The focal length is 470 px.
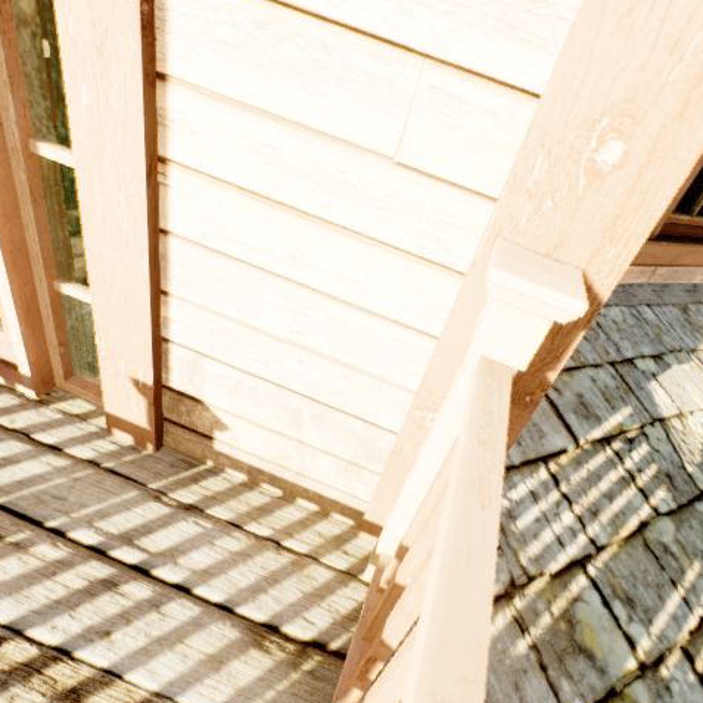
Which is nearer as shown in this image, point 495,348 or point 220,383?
point 495,348

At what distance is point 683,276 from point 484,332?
2.69m

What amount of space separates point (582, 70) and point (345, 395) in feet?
2.78

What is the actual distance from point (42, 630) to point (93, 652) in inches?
5.3

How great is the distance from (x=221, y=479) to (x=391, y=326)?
2.78ft

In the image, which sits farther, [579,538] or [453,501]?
[579,538]

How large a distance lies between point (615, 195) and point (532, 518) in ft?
3.11

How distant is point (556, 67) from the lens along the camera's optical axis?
0.76 meters

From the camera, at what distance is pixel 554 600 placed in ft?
3.97

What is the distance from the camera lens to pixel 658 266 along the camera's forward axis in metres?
2.50

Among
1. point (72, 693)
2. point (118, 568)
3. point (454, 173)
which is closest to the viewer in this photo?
point (454, 173)

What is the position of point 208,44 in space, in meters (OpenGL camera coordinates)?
(-0.26, 0.57, -0.96)

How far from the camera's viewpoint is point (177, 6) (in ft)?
3.09

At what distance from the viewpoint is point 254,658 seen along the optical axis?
115 centimetres

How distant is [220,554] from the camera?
53.4 inches

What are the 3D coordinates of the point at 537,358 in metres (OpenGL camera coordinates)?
(0.40, -0.02, -1.00)

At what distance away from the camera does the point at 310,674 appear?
1.15 m

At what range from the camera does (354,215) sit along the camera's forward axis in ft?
3.35

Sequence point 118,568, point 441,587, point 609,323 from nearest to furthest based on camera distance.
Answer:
point 441,587 → point 118,568 → point 609,323

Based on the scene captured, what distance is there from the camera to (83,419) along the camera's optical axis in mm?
1650

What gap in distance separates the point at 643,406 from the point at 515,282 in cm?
154

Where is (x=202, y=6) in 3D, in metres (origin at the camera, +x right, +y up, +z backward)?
(-0.27, 0.62, -0.93)

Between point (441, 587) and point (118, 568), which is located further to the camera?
point (118, 568)
